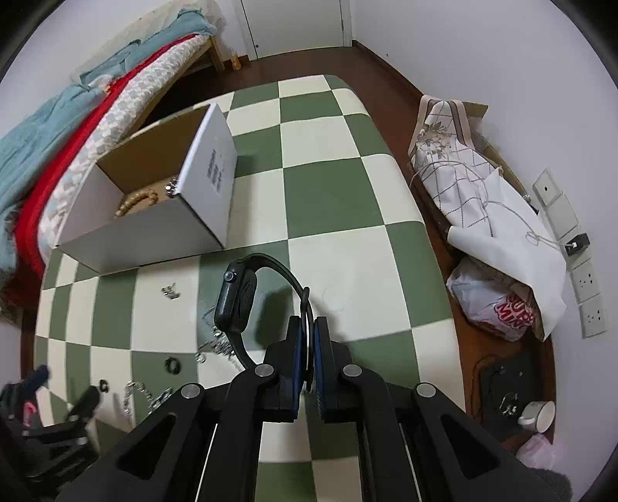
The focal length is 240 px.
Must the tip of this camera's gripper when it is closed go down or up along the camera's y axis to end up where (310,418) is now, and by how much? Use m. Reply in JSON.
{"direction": "down", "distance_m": 0.061}

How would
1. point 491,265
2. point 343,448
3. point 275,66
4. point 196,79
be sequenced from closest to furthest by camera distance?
point 343,448 < point 491,265 < point 275,66 < point 196,79

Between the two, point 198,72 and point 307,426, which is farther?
point 198,72

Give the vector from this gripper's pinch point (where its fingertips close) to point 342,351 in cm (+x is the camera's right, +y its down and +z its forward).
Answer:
(1.2, -0.2, -4.3)

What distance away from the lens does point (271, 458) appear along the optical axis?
116 millimetres

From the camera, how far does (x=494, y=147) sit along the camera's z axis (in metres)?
0.519

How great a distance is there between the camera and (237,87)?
125.5 centimetres

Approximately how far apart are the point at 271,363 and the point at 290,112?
28.5 cm

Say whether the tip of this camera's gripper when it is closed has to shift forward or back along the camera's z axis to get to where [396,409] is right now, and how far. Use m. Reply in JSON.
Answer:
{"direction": "back", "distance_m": 0.072}

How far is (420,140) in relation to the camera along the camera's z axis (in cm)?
51.6

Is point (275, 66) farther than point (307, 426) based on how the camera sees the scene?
Yes

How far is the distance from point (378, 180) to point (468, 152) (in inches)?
22.99

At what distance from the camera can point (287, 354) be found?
0.085 meters

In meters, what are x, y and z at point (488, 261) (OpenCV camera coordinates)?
(0.361, -0.001, 0.377)

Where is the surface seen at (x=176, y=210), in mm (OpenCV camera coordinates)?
(-81, -32, 129)

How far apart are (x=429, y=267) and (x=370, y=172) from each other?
100mm

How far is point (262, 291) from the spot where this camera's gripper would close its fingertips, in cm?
5.2

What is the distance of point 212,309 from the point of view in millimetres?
164

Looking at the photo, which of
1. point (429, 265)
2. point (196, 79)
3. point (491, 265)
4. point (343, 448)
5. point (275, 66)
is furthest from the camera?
point (196, 79)

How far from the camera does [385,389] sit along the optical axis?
6.1 cm

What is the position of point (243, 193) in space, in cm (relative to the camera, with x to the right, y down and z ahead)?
(-5.8, -6.3, 20.6)

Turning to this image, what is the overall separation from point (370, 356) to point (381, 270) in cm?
5.9

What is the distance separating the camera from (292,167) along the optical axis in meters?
0.212

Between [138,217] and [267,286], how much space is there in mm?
104

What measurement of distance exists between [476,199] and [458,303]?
0.271 metres

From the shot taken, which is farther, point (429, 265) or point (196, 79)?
point (196, 79)

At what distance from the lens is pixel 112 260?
17.0 centimetres
